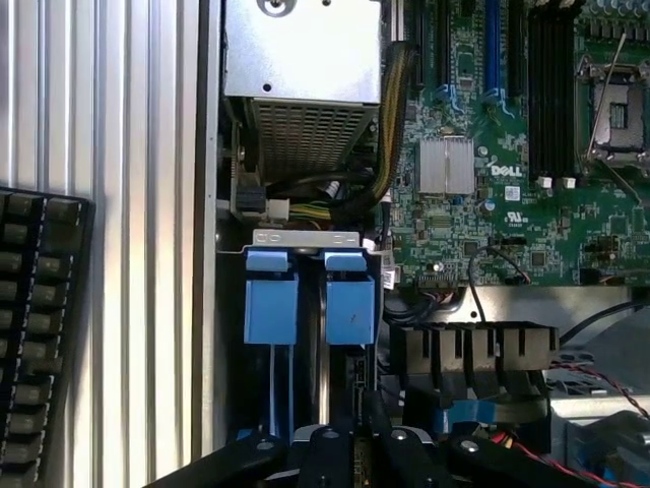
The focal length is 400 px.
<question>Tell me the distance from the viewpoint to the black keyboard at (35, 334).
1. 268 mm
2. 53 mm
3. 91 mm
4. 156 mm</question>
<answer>1</answer>
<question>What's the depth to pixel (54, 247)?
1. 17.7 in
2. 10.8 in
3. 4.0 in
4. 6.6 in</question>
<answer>2</answer>
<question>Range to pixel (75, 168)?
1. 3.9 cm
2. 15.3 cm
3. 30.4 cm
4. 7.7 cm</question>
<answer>3</answer>
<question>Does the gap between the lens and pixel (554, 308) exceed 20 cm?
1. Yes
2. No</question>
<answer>1</answer>
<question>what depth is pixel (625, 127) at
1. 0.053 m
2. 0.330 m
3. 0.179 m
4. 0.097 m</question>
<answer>2</answer>
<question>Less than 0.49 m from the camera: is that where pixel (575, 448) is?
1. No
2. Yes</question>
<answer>2</answer>
